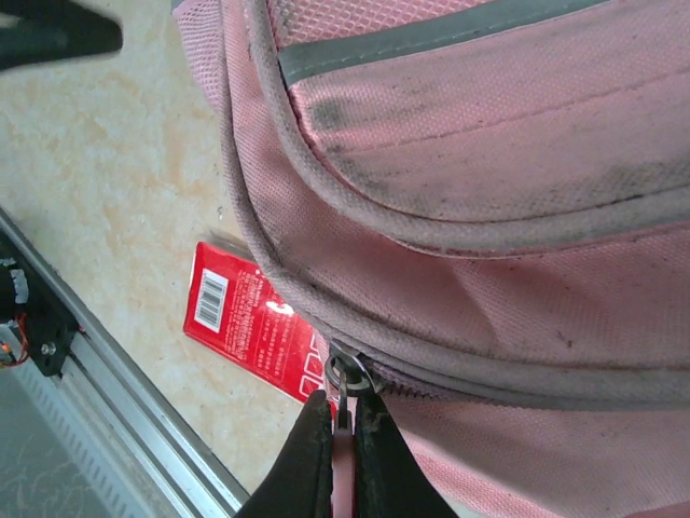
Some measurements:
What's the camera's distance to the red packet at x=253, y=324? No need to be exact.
~29 cm
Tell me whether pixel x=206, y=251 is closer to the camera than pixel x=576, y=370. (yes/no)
No
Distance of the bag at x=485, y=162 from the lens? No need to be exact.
~12 cm
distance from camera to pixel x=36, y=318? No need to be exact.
~41 cm
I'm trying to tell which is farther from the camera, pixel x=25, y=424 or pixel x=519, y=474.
Pixel x=25, y=424
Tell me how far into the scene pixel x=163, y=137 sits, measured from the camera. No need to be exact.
~34 cm
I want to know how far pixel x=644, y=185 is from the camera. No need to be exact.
~11 cm
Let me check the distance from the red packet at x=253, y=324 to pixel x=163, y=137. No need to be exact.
~17 cm
